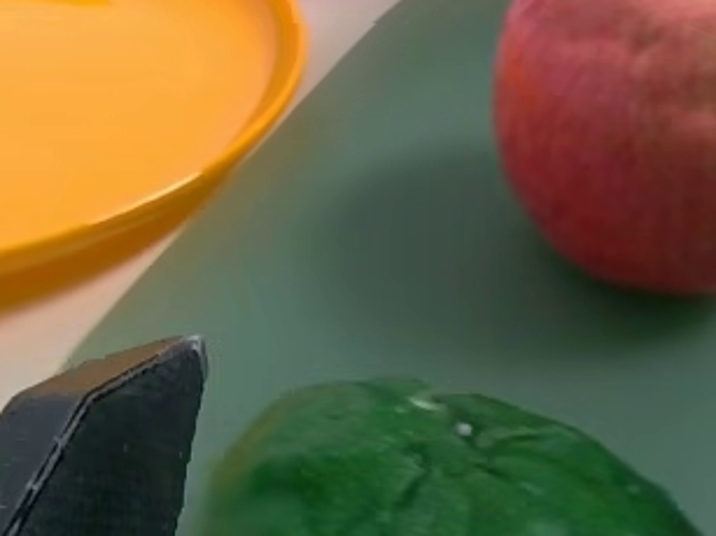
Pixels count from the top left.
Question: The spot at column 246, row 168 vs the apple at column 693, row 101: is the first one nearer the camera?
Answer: No

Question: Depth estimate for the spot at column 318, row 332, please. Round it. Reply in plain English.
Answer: 20 cm.

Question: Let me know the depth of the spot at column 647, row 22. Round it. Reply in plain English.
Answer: It's 16 cm away.

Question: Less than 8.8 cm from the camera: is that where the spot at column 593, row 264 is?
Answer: No

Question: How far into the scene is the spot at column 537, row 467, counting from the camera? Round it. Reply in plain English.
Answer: That's 10 cm.

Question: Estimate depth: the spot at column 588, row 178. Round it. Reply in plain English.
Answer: It's 17 cm away.

